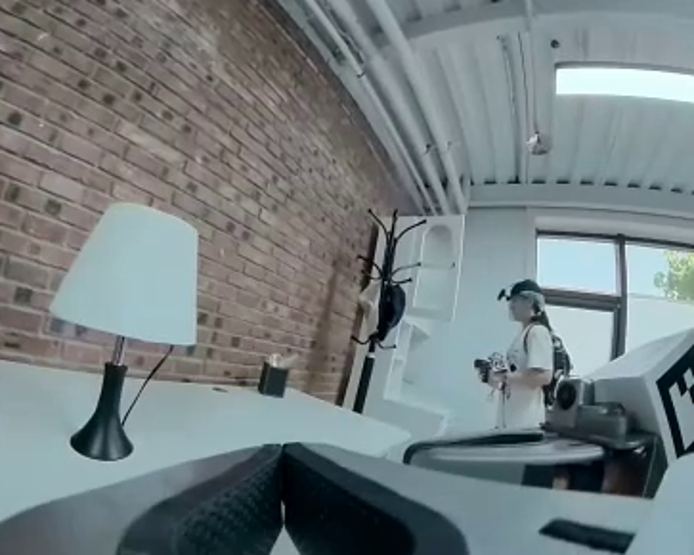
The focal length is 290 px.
**The point at column 161, row 66 is how far from the camera? Use a full sentence.**
Relative to the camera, the point at column 161, row 66 sits at a depth of 0.71 meters.

**How far is the point at column 161, row 66 located from the point at column 387, row 395? Use a full sentence.**
The distance separating the point at column 161, row 66 and the point at column 387, row 395 is roughly 1.86 meters.

**Which has more distance from the camera: the point at column 509, row 244 or the point at column 387, row 395? Use a full sentence.**
Between the point at column 387, row 395 and the point at column 509, row 244, the object deeper in the scene is the point at column 509, row 244.

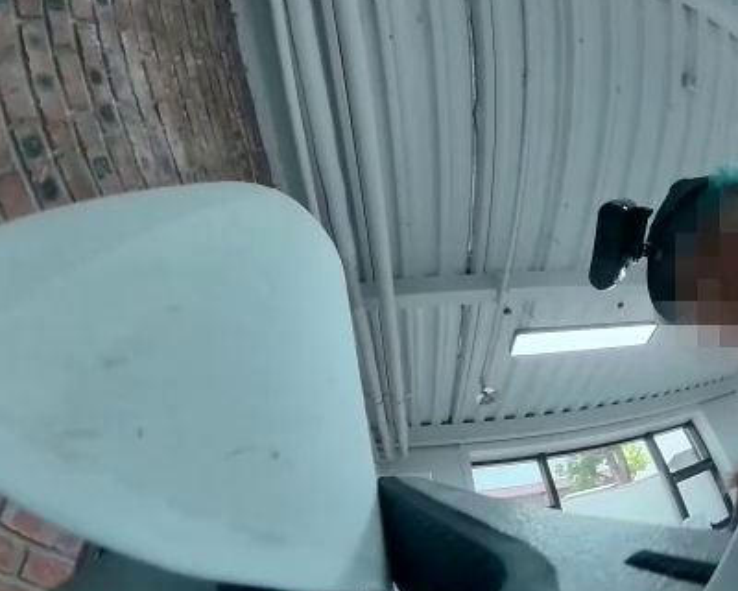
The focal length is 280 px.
**The point at column 395, row 181 is how far from the camera? Use a full sentence.**
Relative to the camera, the point at column 395, row 181 sits at a depth of 1.53 meters.

**How far is the point at column 395, row 181 located from the point at column 502, row 217? Use a full sentence.**
The distance separating the point at column 395, row 181 and the point at column 502, row 217 is roughly 0.66 meters.

